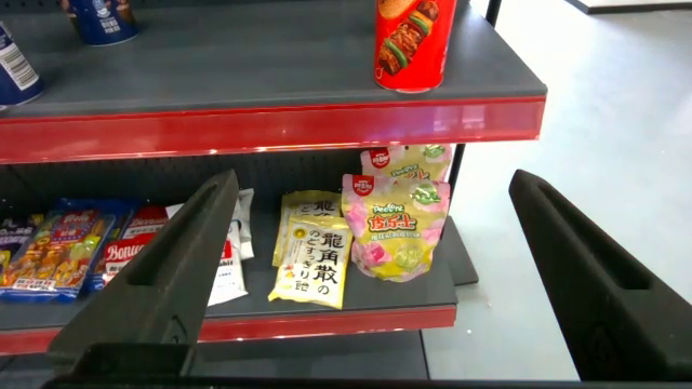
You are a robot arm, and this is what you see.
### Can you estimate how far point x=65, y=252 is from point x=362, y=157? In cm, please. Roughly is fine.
Approx. 60 centimeters

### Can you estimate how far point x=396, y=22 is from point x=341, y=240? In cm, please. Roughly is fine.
Approx. 49 centimeters

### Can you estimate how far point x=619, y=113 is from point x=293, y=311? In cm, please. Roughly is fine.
Approx. 227 centimeters

